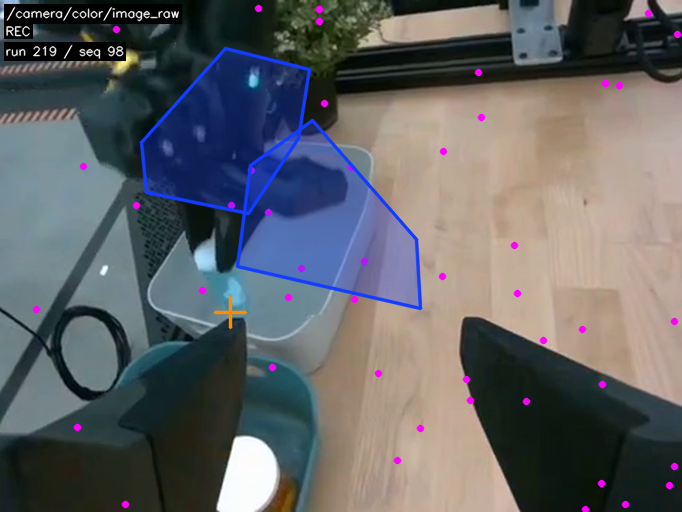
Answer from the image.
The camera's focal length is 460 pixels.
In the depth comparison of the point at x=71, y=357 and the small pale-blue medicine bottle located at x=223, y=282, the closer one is the small pale-blue medicine bottle located at x=223, y=282.
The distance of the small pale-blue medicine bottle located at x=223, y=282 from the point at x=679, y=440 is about 32 centimeters.
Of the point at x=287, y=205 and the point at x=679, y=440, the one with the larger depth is the point at x=287, y=205.
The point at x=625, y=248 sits 39 centimeters from the camera.
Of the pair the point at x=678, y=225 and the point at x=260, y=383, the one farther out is the point at x=678, y=225.
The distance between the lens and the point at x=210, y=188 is 28 centimeters.
